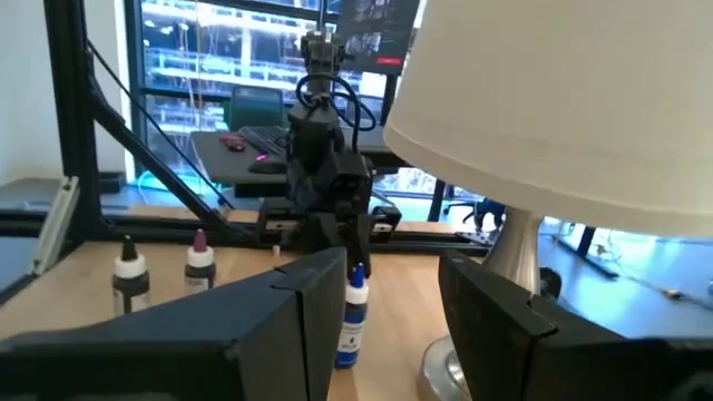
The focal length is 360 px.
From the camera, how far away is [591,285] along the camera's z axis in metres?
2.56

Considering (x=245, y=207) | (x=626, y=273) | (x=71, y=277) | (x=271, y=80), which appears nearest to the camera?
(x=71, y=277)

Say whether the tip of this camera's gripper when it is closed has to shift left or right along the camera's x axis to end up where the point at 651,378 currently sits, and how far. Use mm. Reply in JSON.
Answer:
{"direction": "right", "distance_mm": 20}

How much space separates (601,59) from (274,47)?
3.62 metres

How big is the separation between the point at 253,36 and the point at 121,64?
112.6cm

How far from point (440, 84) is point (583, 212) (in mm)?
109

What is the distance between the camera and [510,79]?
0.20 metres

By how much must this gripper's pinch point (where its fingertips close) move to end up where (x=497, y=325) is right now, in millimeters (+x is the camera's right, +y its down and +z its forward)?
(15, 6, -39)

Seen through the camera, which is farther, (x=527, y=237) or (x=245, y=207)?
(x=245, y=207)

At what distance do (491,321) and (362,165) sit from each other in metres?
0.36

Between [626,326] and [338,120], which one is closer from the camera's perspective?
[338,120]

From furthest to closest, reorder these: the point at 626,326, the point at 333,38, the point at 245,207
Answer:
the point at 626,326
the point at 245,207
the point at 333,38

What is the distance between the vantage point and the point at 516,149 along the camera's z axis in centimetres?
19.3

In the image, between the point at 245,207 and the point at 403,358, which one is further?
the point at 245,207

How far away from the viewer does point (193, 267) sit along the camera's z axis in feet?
1.32

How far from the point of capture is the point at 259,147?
3.506 feet

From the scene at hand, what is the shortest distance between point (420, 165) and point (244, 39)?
3622mm

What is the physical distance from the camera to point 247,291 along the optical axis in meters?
0.07

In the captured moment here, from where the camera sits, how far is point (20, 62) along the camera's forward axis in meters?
2.60

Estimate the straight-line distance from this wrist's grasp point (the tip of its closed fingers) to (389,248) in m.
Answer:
0.59

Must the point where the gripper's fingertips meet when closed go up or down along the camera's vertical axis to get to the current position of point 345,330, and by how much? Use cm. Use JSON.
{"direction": "down", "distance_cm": 11.4}

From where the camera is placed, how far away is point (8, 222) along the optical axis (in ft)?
1.88

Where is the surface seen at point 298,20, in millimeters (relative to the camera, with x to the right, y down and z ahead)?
(-619, -1681, 3367)

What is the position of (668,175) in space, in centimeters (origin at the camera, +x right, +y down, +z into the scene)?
(14.5, -1.2, 17.2)

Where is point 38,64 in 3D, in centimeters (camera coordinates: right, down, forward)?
(-237.8, -99.8, 262.4)

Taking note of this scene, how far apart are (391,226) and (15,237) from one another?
586 millimetres

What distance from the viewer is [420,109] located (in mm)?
236
